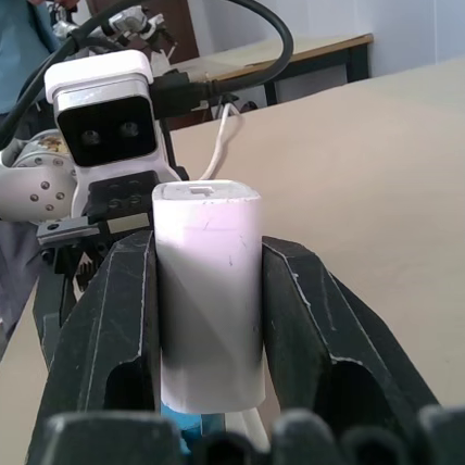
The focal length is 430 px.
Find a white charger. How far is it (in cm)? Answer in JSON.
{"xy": [209, 239], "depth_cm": 8.0}
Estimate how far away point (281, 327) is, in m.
0.074
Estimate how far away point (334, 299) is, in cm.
6.7
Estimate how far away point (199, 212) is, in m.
0.080
